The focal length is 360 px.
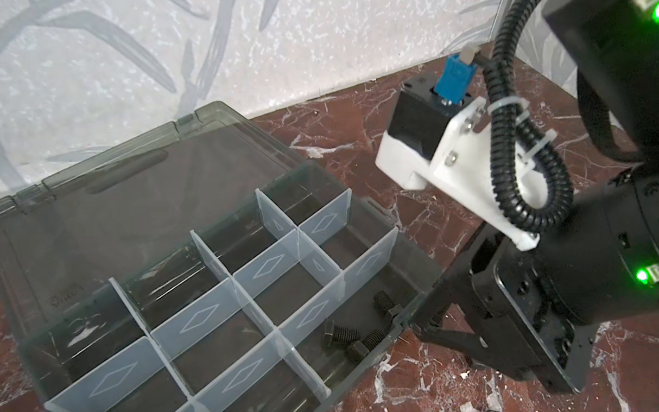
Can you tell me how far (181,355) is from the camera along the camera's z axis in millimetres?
323

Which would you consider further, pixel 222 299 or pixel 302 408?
pixel 222 299

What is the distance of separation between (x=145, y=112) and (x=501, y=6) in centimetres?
63.4

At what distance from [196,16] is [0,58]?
196 millimetres

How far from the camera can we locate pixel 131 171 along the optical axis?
0.467m

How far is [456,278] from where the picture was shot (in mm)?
172

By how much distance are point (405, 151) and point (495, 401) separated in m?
0.244

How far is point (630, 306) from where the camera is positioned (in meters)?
0.135

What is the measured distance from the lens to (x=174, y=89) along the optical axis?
507 millimetres

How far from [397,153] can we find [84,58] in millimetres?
416

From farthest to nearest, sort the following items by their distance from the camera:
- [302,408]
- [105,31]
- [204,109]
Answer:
[204,109] > [105,31] > [302,408]

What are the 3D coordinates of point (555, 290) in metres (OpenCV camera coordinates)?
(0.101, 0.035, 0.154)

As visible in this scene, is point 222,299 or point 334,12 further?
point 334,12

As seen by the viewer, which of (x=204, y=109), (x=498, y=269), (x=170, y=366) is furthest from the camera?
(x=204, y=109)

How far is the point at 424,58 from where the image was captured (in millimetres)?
690

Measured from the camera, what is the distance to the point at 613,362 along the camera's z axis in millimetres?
317

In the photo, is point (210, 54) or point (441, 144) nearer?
point (441, 144)

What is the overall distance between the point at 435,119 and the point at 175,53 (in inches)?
16.42

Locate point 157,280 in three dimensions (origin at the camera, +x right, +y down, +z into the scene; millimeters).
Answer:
(-158, 66, 346)

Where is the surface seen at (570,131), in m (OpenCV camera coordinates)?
(0.363, -0.103, 0.536)

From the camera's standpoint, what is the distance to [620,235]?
130 millimetres

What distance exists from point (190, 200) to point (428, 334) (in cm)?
32.0

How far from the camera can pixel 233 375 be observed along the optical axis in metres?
0.267
